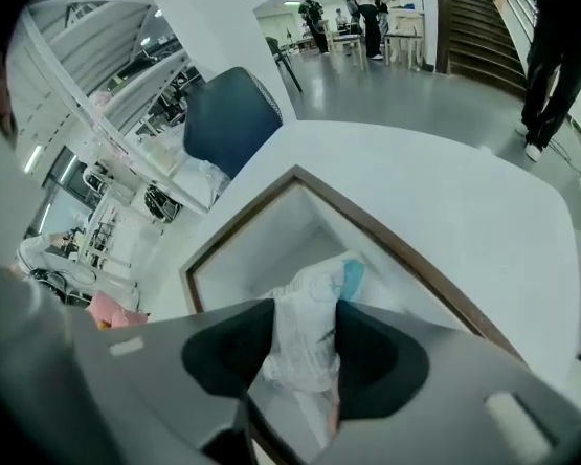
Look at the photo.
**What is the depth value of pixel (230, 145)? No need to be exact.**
53 cm

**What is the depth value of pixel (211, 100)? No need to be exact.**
45 cm

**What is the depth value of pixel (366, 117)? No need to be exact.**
91 cm

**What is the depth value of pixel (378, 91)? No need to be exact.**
99 cm

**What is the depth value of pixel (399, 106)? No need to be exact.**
84 cm

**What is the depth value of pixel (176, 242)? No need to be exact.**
150 cm

